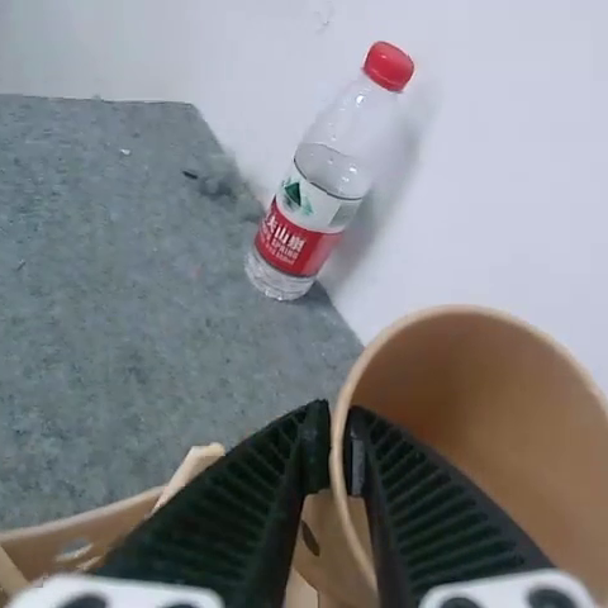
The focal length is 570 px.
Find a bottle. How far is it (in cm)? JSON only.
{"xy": [326, 184], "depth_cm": 38.1}
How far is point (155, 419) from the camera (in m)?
0.342
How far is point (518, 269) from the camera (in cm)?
38.3
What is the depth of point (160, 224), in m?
0.440
